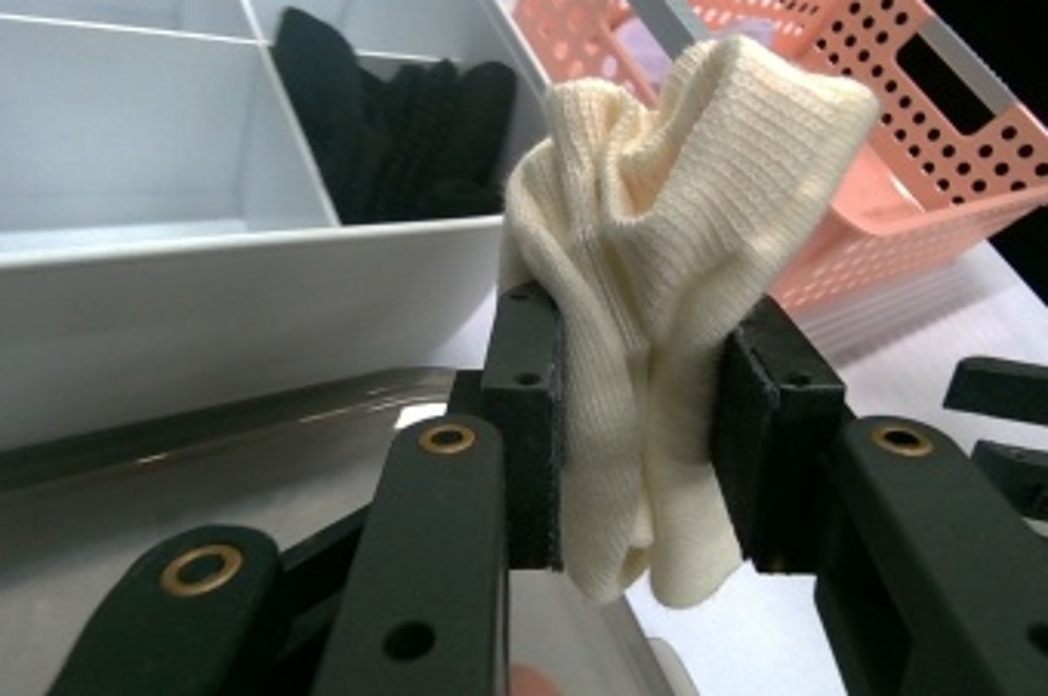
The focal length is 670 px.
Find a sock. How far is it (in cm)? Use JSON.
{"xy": [664, 235], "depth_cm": 8.6}
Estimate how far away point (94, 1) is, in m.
0.216
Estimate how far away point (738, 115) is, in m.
0.082
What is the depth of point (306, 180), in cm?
15.7
